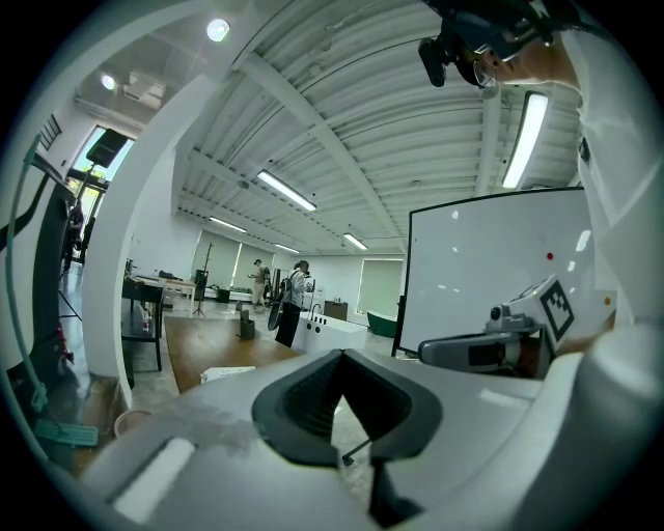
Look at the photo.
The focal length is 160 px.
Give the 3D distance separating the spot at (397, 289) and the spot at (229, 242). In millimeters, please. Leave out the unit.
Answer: 5584
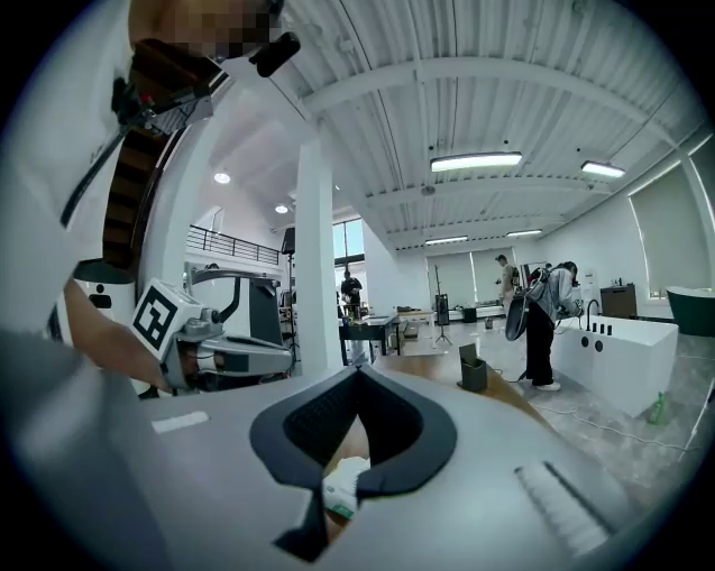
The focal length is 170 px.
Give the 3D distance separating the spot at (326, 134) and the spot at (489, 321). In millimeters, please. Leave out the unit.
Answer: 5086
